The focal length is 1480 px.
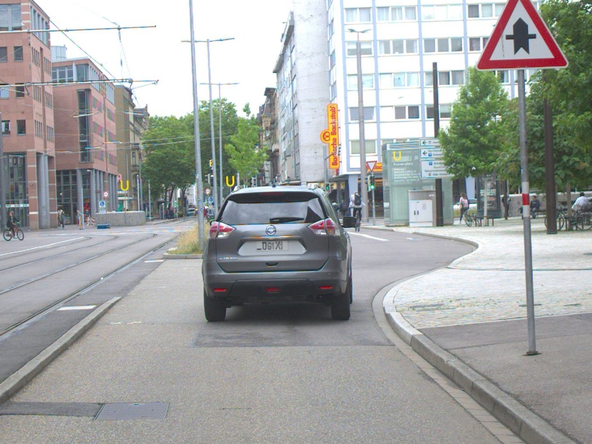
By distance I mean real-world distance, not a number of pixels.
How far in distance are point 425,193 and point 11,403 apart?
6687 centimetres

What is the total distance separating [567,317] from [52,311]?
25.1ft

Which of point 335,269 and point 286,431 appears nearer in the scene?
point 286,431

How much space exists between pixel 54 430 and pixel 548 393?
357 centimetres

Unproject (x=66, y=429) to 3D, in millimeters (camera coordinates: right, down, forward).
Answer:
(-1563, 1402, 10042)

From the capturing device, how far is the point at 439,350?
47.0 ft

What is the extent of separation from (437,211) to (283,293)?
5773 centimetres

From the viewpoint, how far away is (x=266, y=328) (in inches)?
699

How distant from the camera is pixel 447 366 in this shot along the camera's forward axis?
13.4 m

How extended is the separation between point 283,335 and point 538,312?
9.76ft

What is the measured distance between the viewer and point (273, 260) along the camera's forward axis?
56.8 feet

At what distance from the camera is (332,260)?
17335 millimetres

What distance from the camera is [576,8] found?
3227cm

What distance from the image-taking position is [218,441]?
9.52m

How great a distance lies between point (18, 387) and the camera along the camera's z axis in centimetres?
1186

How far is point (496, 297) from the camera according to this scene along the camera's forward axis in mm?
21022

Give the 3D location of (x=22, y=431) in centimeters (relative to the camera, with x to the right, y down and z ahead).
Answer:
(-185, 140, 997)

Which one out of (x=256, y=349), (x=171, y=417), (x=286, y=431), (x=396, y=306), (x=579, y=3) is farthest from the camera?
(x=579, y=3)

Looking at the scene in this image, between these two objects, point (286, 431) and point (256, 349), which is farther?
point (256, 349)

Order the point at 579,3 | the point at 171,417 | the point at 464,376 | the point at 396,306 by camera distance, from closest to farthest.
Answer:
the point at 171,417, the point at 464,376, the point at 396,306, the point at 579,3

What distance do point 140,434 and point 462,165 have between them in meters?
66.2

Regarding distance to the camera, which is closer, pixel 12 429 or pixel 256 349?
pixel 12 429

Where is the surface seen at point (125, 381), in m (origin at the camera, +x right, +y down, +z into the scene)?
(-1.45, 1.35, 12.60)
